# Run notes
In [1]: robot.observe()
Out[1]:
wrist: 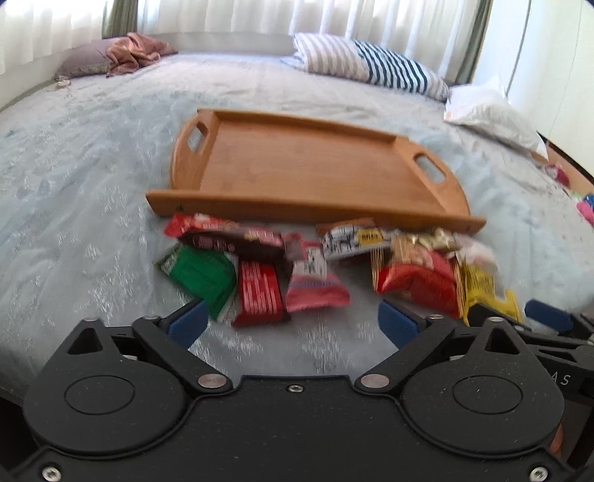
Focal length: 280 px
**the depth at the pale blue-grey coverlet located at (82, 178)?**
Roughly 24.3 centimeters.

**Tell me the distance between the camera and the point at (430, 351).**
7.0 centimeters from the camera.

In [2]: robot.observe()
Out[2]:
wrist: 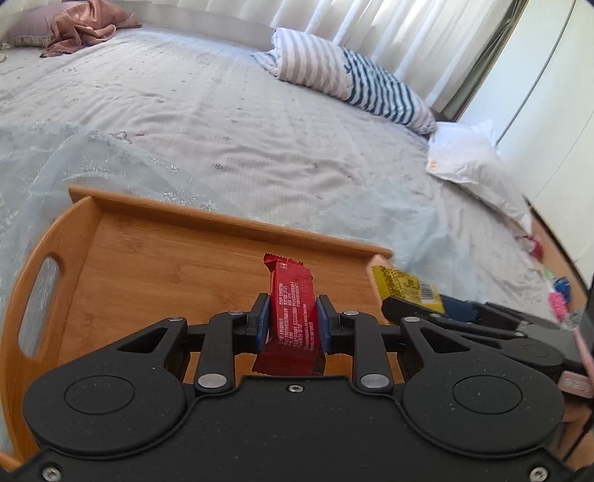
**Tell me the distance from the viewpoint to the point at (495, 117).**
I'd estimate 117.0 centimeters.

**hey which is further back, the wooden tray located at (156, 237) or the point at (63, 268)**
My answer is the wooden tray located at (156, 237).

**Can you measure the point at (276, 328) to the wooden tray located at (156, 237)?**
Close to 16.2 centimeters.

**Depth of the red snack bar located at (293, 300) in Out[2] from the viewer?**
Looks like 14.5 centimeters.

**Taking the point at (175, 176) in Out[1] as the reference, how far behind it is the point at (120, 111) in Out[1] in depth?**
Estimated 15.4 centimeters.

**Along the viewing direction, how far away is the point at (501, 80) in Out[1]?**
I'd estimate 112.8 centimeters.

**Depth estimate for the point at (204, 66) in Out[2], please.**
69.4 centimeters from the camera.

